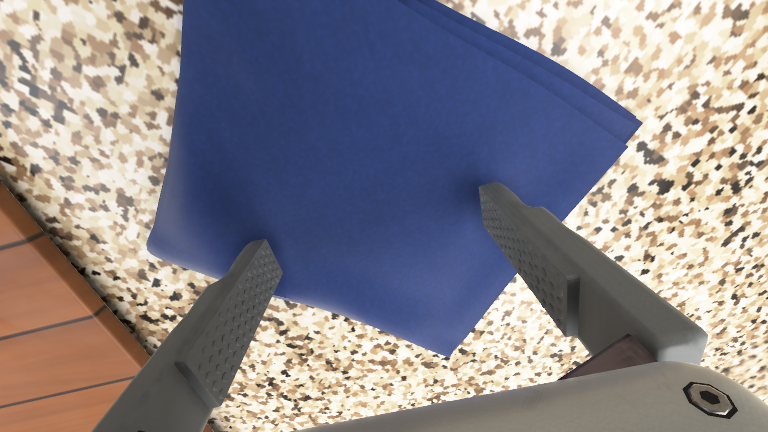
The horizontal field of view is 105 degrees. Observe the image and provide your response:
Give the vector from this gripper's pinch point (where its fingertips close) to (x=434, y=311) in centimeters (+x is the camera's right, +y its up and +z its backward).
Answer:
(3.6, -5.2, -4.0)

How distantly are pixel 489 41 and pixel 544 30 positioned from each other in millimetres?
26

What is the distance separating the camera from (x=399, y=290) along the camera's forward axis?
7.05 inches

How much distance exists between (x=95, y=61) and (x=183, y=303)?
0.132 metres

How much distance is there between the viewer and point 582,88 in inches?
5.30

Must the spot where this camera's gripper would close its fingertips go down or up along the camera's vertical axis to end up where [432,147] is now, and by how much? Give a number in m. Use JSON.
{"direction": "up", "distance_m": 0.041}

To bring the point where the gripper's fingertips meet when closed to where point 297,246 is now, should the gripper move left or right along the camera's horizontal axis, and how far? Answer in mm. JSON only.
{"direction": "left", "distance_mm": 43}

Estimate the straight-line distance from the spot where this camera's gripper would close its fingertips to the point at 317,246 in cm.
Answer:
3.8

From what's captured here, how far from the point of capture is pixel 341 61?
125mm

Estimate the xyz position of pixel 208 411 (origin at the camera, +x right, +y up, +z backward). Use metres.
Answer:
(-0.054, -0.060, -0.091)

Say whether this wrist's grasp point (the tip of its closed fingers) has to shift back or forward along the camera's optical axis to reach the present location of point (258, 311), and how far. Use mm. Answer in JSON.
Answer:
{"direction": "back", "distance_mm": 22}

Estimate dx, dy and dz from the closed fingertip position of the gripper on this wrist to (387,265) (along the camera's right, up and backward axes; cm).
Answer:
(0.6, -2.1, -2.5)

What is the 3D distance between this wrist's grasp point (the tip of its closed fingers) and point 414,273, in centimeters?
4.5

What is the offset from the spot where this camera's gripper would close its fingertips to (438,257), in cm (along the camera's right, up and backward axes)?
(3.6, -1.6, -2.4)

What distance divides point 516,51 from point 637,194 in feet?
0.353

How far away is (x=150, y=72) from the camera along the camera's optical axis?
0.128 metres

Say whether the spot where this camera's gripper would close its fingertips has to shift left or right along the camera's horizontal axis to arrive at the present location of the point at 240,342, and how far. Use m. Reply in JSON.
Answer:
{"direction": "left", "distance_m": 0.048}

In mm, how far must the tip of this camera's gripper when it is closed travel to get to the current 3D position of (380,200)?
18

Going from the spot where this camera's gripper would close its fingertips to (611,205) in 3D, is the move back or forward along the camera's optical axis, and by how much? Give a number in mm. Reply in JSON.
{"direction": "forward", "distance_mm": 19}

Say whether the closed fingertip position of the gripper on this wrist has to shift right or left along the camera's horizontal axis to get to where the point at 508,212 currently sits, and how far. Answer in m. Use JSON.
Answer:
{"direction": "right", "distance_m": 0.051}
